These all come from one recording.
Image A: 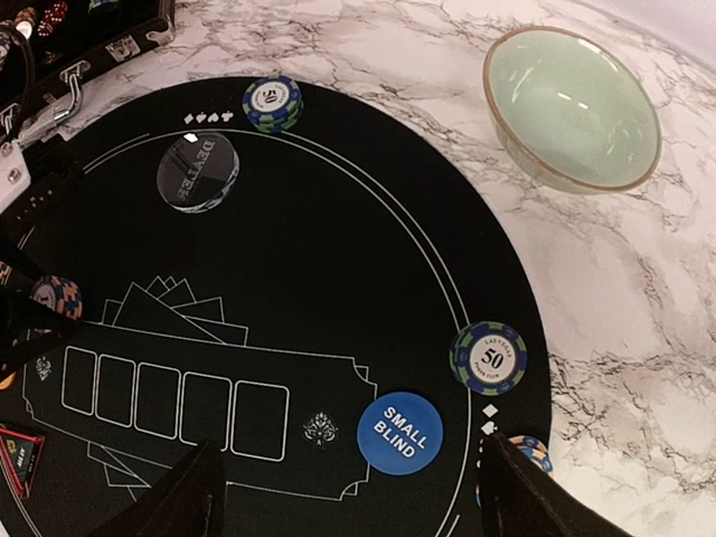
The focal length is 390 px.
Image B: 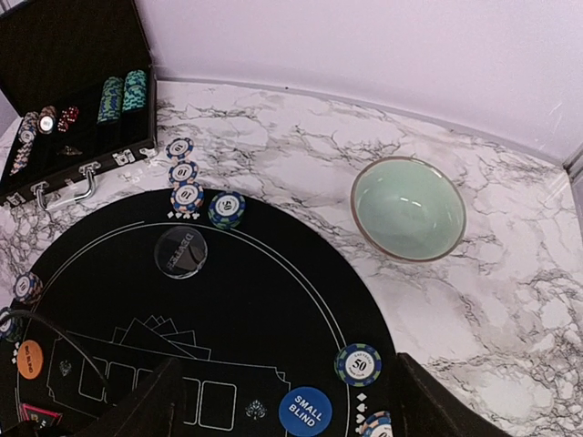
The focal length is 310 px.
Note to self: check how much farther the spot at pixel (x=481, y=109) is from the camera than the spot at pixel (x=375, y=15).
2.5 in
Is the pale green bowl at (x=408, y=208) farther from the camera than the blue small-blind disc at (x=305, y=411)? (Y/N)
Y
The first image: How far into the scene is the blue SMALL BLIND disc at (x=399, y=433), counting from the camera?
7.9 in
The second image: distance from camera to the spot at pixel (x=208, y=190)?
14.8 in
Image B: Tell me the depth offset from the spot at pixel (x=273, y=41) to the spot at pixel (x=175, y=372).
-13.4 in
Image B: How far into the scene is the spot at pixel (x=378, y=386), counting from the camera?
10.2 in
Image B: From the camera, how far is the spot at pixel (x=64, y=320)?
11.6 in
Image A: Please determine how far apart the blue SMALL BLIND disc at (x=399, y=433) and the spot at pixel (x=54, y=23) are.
22.5 in
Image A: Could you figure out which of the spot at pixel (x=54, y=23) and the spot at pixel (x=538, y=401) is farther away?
the spot at pixel (x=54, y=23)
